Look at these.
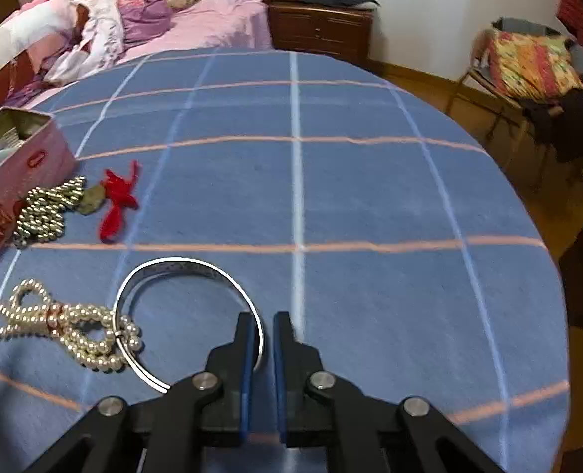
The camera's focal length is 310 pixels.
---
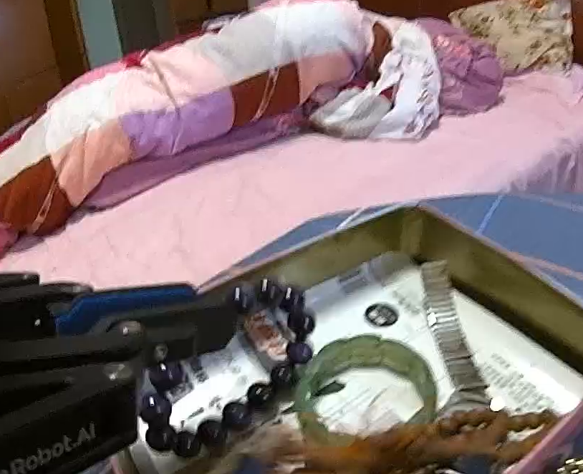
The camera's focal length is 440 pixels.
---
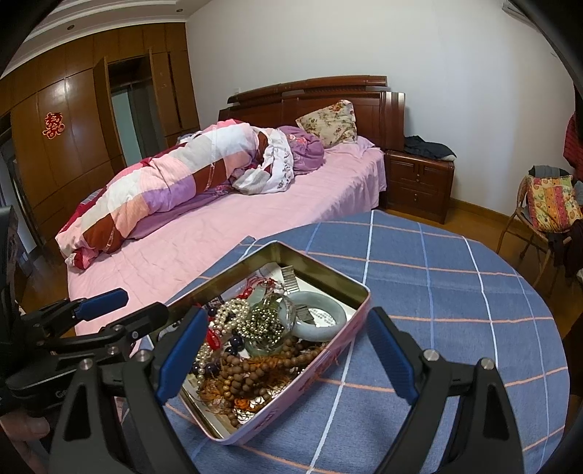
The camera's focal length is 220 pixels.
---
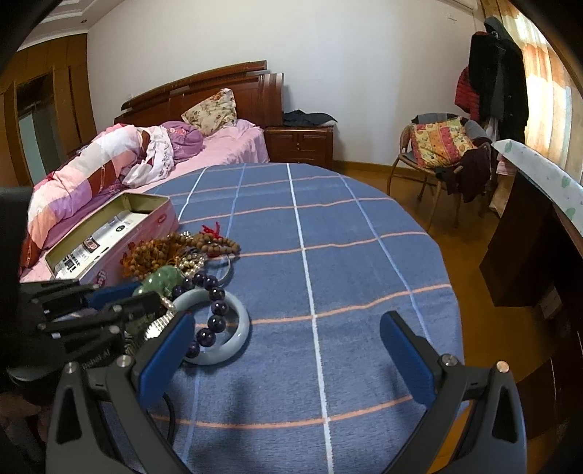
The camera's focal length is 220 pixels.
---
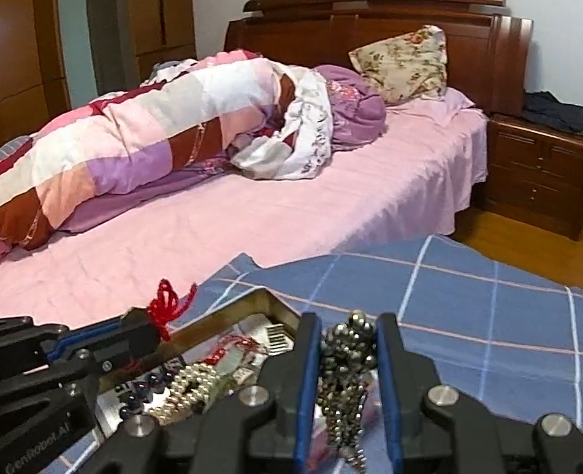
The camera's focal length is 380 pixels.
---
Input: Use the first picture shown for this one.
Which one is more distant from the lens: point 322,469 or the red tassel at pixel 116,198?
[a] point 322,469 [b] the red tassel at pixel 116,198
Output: [b]
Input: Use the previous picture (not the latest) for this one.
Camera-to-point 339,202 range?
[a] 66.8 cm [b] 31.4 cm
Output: [b]
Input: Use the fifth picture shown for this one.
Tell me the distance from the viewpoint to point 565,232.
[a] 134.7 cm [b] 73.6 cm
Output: [a]
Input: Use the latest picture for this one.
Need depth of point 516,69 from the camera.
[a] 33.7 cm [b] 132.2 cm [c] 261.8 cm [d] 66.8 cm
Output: [b]
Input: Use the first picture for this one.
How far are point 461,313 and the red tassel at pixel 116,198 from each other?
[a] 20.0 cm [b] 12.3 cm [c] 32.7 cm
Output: [a]
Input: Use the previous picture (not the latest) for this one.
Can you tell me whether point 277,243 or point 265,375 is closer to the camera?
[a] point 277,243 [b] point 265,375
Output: [b]
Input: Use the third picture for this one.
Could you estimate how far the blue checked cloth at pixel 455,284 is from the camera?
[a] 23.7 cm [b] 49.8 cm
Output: [a]
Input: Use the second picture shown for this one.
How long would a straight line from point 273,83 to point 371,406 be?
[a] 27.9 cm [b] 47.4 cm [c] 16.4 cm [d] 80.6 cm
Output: [d]
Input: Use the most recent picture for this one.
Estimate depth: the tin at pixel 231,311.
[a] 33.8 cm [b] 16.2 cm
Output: [a]
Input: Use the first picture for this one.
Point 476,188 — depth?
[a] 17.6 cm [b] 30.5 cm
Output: [a]
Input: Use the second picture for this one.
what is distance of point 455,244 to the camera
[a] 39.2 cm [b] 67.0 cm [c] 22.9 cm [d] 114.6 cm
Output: [c]
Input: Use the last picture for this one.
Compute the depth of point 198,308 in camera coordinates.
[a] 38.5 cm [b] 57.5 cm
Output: [a]
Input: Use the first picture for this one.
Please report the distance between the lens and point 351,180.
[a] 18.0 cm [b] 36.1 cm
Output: [a]
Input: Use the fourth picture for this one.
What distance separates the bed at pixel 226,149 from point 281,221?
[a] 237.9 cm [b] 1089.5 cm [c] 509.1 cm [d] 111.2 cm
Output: [d]
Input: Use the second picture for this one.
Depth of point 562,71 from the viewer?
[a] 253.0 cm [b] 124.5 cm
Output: [b]
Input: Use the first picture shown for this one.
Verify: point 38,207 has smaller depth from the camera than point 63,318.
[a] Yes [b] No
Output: [b]
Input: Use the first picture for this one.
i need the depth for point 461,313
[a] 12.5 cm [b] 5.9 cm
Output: [a]
